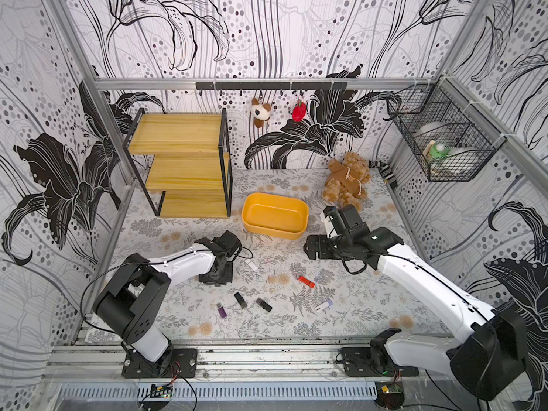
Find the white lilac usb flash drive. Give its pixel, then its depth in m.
(328, 303), 0.850 m
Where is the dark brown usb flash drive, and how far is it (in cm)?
(268, 308), 85.0 cm
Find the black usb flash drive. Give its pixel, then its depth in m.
(242, 302), 0.859 m
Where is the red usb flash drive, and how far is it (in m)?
(303, 279), 0.912 m
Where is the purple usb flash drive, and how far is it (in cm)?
(222, 311), 84.5 cm
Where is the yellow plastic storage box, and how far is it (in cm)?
(278, 216), 109.7 cm
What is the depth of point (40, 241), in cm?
73.3
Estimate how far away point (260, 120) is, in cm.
99.1
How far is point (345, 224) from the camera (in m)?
0.63
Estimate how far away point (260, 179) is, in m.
1.21
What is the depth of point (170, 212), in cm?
108.2
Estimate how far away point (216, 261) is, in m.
0.66
